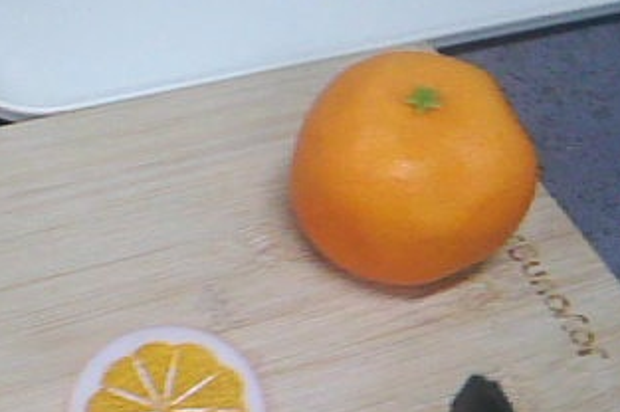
In reality, the orange at x=414, y=177 is 7 centimetres wide.
The camera is separated from the orange at x=414, y=177 by 28 centimetres.
